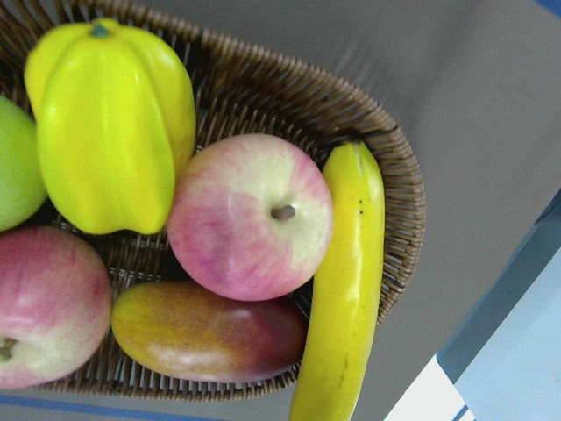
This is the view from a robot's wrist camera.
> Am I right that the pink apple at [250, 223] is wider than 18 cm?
No.
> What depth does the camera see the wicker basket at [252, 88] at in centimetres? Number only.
20.6
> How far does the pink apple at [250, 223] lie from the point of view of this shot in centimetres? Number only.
17.1
